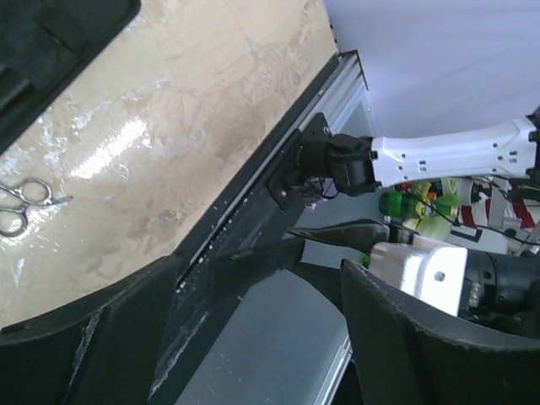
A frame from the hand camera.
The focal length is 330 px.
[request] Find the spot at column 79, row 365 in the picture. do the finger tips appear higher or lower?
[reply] Higher
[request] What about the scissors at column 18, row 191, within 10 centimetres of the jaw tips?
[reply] No
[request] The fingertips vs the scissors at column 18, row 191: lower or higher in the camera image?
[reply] Lower
